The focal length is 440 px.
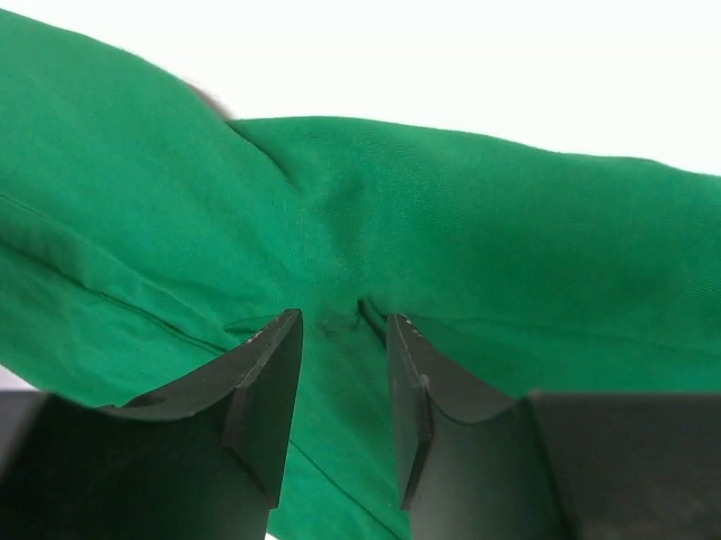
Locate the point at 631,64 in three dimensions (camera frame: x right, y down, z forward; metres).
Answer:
(0.078, -0.062, 0.126)

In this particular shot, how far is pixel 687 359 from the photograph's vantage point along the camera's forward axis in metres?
0.136

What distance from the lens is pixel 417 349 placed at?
0.109 m

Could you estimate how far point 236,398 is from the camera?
0.263 ft

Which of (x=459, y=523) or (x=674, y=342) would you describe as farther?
(x=674, y=342)

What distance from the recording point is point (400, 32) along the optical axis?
15.0cm

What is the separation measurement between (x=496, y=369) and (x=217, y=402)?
11.5 cm

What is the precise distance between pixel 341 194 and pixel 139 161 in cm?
10.5

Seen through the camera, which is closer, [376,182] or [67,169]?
[376,182]

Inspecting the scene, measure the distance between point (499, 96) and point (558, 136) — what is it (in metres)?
0.023

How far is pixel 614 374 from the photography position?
14.6cm

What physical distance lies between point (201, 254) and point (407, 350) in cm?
12.9

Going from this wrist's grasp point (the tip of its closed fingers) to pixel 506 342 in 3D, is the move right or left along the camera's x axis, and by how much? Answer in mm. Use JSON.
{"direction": "right", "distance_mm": 58}

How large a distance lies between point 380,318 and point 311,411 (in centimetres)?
5.8

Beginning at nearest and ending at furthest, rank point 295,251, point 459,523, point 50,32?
point 459,523, point 295,251, point 50,32

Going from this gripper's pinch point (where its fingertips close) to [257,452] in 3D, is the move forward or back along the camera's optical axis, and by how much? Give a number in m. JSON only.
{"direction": "back", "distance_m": 0.056}

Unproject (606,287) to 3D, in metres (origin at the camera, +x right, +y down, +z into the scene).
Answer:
(0.078, 0.003, 0.138)

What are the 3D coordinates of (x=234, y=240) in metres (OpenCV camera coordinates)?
(-0.055, -0.016, 0.191)

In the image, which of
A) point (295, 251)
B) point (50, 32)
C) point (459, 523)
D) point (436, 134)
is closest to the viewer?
point (459, 523)

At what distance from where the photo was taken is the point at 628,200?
130mm

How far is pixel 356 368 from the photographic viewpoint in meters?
0.186

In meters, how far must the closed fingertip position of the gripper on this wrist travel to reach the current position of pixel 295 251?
0.044

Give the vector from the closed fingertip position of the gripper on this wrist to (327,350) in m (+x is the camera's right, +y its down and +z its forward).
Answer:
(-0.008, 0.015, 0.038)

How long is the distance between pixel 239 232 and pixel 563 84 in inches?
5.24

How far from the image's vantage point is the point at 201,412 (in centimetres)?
6.8

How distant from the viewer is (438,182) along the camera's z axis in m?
0.150

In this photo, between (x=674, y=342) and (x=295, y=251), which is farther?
(x=295, y=251)
